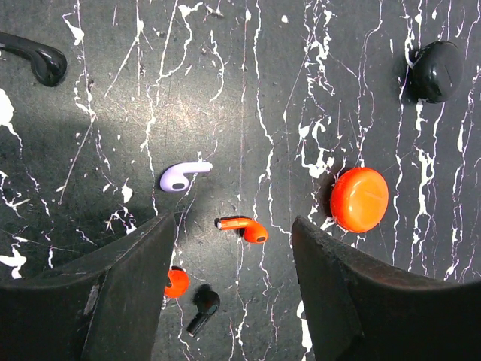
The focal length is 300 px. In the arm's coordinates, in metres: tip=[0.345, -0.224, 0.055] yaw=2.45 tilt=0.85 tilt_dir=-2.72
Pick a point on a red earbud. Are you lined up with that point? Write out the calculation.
Red earbud: pixel (254, 231)
Spot straight below the gripper: (204, 205)
Gap right in the picture ~ 0.029 m
Gap up in the picture ~ -0.016 m
Picture right, in the arm's axes = (cos(yaw), sin(yaw)) = (cos(2.45), sin(2.45)) = (-0.770, 0.638)
Picture up, in the arm's axes = (-sin(yaw), cos(yaw)) = (-0.638, -0.770)
Move = gap right * picture right + gap up * picture up = 0.029 * (-0.770, 0.638) + (-0.016) * (-0.638, -0.770) = (-0.012, 0.031) m
New position = tip + move = (0.345, -0.224) + (-0.012, 0.031) = (0.333, -0.193) m
Length of the move = sqrt((-0.012)**2 + 0.031**2) = 0.033 m
Lined up (within 0.02 m)? 0.033 >= 0.02, so no
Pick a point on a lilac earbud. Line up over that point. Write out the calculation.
Lilac earbud: pixel (174, 180)
Spot straight below the gripper: (204, 205)
Gap right in the picture ~ -0.019 m
Gap up in the picture ~ 0.017 m
Picture right, in the arm's axes = (cos(yaw), sin(yaw)) = (cos(2.45), sin(2.45)) = (-0.770, 0.638)
Picture up, in the arm's axes = (-sin(yaw), cos(yaw)) = (-0.638, -0.770)
Move = gap right * picture right + gap up * picture up = -0.019 * (-0.770, 0.638) + 0.017 * (-0.638, -0.770) = (0.004, -0.025) m
New position = tip + move = (0.345, -0.224) + (0.004, -0.025) = (0.349, -0.249) m
Length of the move = sqrt(0.004**2 + (-0.025)**2) = 0.025 m
Lined up to begin with (within 0.02 m)? 0.025 >= 0.02, so no
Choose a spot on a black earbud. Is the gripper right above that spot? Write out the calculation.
Black earbud: pixel (47, 60)
Spot straight below the gripper: (204, 205)
Gap right in the picture ~ -0.078 m
Gap up in the picture ~ 0.074 m
Picture right, in the arm's axes = (cos(yaw), sin(yaw)) = (cos(2.45), sin(2.45)) = (-0.770, 0.638)
Picture up, in the arm's axes = (-sin(yaw), cos(yaw)) = (-0.638, -0.770)
Move = gap right * picture right + gap up * picture up = -0.078 * (-0.770, 0.638) + 0.074 * (-0.638, -0.770) = (0.013, -0.107) m
New position = tip + move = (0.345, -0.224) + (0.013, -0.107) = (0.358, -0.331) m
Length of the move = sqrt(0.013**2 + (-0.107)**2) = 0.108 m
Lined up (within 0.02 m)? 0.108 >= 0.02, so no
